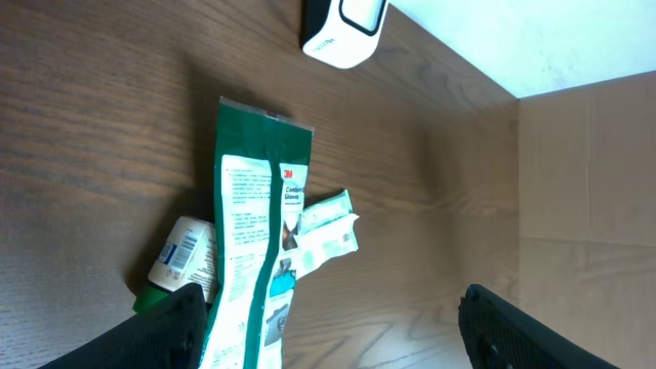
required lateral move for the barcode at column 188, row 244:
left
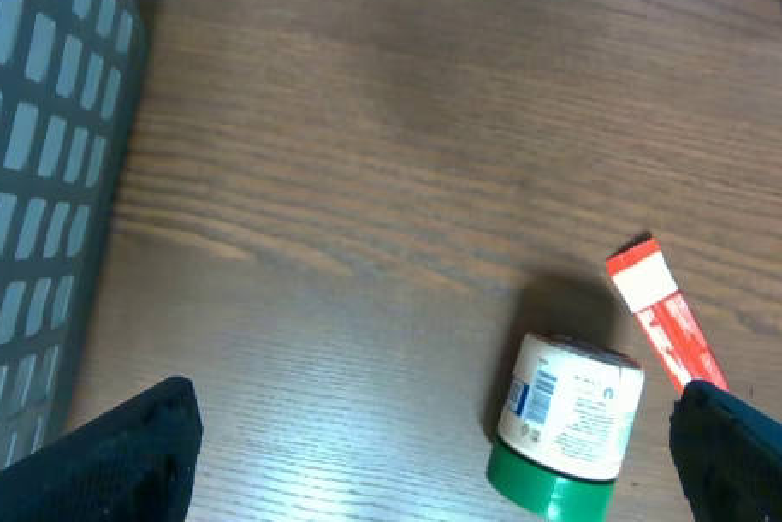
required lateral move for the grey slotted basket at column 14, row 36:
left
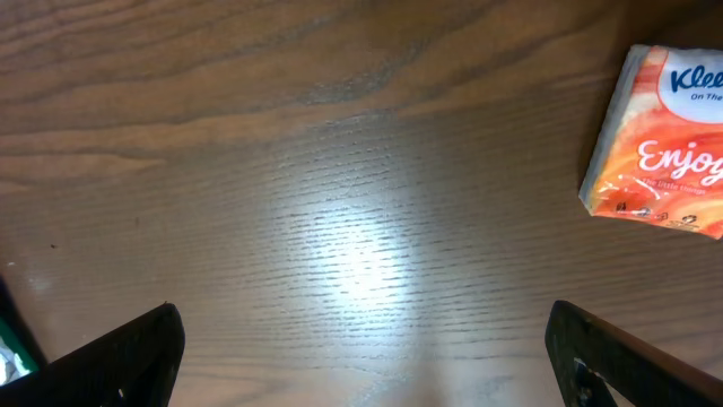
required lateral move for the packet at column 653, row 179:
right
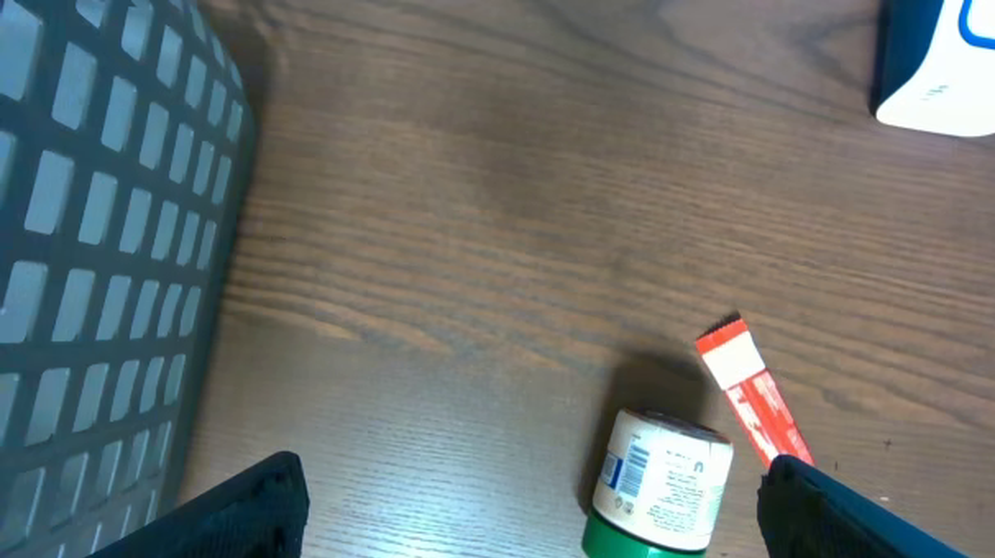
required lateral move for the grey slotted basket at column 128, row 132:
left
